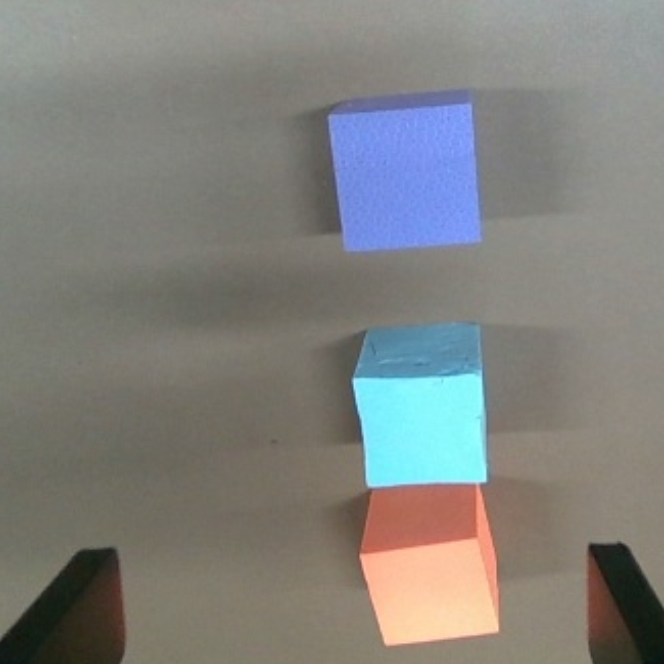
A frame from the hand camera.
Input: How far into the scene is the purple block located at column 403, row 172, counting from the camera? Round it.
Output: 33 cm
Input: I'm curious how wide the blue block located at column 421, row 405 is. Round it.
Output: 6 cm
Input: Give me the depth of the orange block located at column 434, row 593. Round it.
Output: 40 cm
